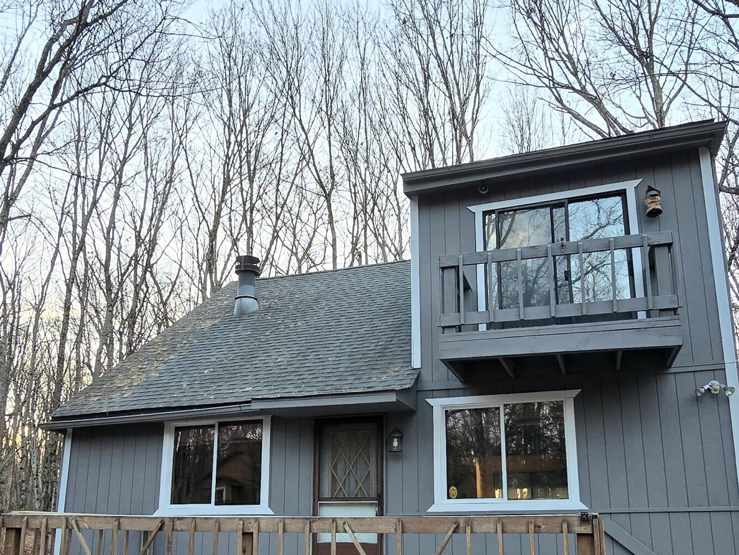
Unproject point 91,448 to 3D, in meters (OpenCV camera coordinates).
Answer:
(-4.04, 2.52, 9.04)

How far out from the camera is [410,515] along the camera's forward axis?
7.18 metres

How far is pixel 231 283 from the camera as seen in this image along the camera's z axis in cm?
1255

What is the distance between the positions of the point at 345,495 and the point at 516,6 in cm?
1232

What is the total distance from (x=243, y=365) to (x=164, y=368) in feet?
4.78

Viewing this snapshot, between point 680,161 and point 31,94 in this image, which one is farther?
point 31,94

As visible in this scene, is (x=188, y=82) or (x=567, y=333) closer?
(x=567, y=333)

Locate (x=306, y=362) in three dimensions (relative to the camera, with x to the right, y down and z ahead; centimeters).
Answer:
(-89, 125, 885)

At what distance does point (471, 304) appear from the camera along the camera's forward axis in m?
7.74

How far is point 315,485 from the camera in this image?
25.5 feet

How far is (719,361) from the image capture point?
6.82 meters

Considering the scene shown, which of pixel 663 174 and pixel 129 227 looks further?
pixel 129 227

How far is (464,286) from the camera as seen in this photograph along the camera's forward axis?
25.1ft

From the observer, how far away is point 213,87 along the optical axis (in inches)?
785

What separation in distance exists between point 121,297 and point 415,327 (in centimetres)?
1429

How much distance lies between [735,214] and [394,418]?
1381 cm

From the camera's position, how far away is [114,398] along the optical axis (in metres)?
9.19

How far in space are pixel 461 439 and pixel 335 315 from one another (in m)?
3.55

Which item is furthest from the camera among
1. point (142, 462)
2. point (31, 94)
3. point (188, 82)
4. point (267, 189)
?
point (267, 189)

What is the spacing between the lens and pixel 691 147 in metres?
7.69

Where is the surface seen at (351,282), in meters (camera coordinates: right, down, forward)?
(-0.33, 0.19, 11.57)

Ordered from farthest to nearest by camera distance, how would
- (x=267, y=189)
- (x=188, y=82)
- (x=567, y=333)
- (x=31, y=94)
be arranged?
(x=267, y=189), (x=188, y=82), (x=31, y=94), (x=567, y=333)

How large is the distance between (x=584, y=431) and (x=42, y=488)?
70.0 feet
